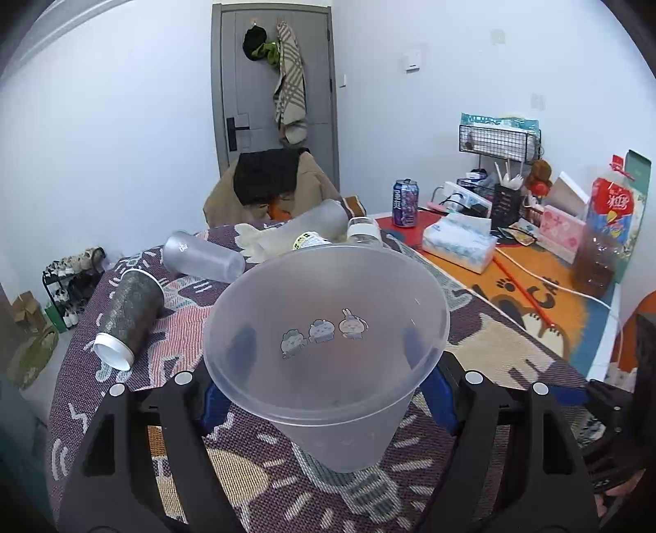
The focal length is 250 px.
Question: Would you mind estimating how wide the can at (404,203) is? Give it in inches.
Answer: 2.5 inches

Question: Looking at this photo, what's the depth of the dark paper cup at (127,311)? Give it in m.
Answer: 0.253 metres

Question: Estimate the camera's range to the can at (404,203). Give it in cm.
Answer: 57.5 centimetres

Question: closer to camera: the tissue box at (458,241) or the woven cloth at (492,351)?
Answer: The woven cloth

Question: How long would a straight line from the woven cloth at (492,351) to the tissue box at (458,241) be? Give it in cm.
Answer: 23.5 centimetres

